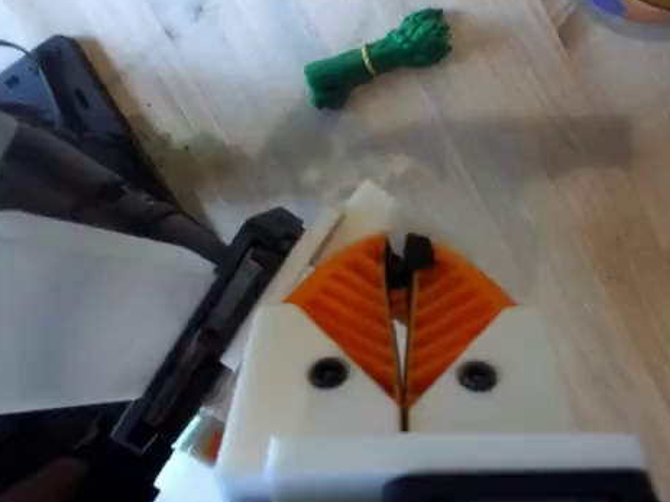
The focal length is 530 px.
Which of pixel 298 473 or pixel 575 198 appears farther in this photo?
pixel 575 198

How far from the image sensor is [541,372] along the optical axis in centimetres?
13.2

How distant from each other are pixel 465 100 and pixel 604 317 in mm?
180

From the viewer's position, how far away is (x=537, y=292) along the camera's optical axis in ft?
1.186

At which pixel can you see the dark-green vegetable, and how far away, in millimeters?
(378, 57), 334 millimeters

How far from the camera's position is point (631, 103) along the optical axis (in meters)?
0.329

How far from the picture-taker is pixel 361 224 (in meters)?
0.207

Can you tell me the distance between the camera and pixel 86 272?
0.514 ft

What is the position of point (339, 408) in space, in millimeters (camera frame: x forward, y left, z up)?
(129, -1, -38)

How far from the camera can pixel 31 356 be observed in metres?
0.156

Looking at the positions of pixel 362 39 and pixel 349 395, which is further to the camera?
pixel 362 39

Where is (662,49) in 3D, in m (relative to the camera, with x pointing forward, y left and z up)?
(0.320, -0.211, 0.130)

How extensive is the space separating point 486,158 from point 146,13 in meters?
0.254

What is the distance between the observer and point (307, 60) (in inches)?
14.31

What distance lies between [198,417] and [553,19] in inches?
12.30

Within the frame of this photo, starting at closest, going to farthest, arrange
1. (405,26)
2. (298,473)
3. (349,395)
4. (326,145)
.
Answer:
(298,473) → (349,395) → (405,26) → (326,145)

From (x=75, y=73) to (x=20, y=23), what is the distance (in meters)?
0.055

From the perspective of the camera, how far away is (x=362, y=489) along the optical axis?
0.105 metres
